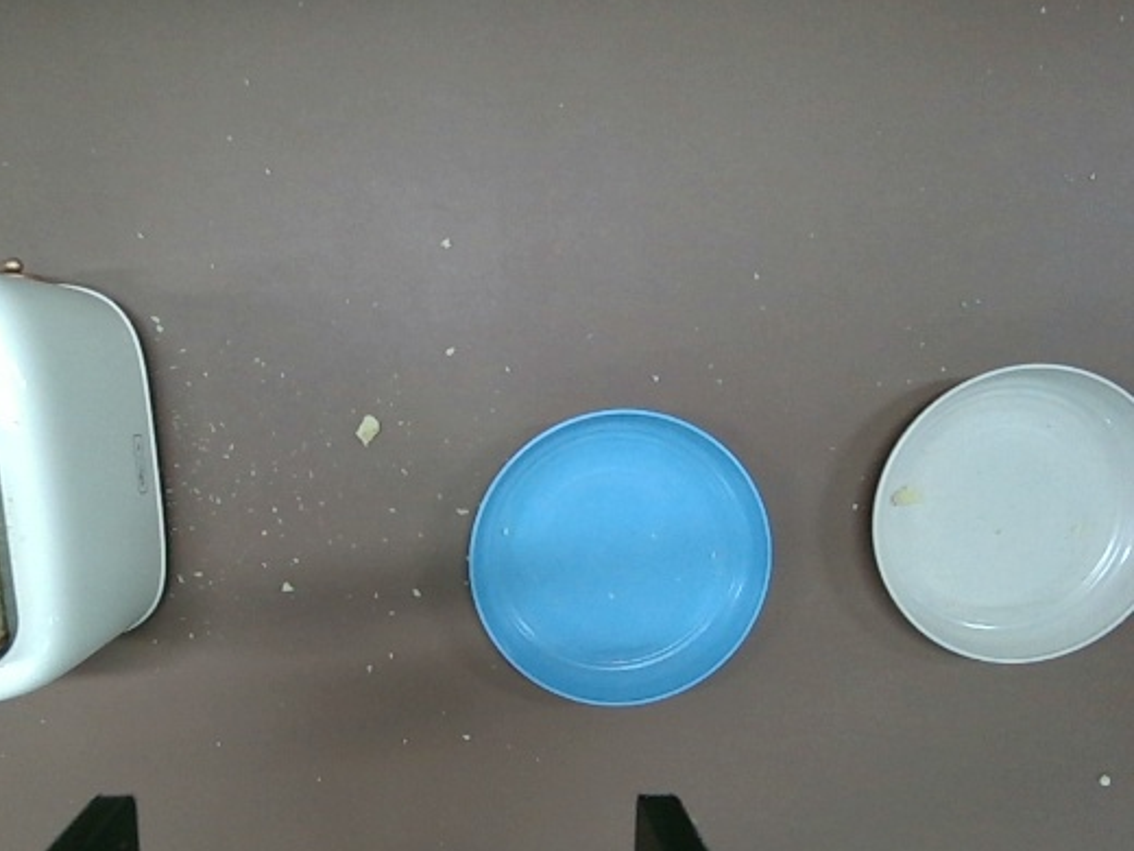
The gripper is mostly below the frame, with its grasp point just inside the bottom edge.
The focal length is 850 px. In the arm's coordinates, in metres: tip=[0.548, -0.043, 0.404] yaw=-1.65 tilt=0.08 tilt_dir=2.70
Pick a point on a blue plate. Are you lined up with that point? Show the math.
Blue plate: pixel (622, 529)
Going straight down, the gripper lands at: (445, 486)
Offset right in the picture ≈ 0.120 m
Offset up in the picture ≈ -0.030 m
Picture right, in the arm's axes = (cos(yaw), sin(yaw)) = (cos(-1.65), sin(-1.65)) = (-0.079, -0.997)
Picture up, in the arm's axes = (-sin(yaw), cos(yaw)) = (0.997, -0.079)
Move = offset right × picture right + offset up × picture up = 0.120 × (-0.079, -0.997) + (-0.030) × (0.997, -0.079) = (-0.039, -0.117) m
Target = tip + move = (0.548, -0.043) + (-0.039, -0.117) = (0.509, -0.160) m
Length of the move = √((-0.039)² + (-0.117)²) = 0.123 m
Lined up (within 0.02 m)? 0.123 ≥ 0.02, so no
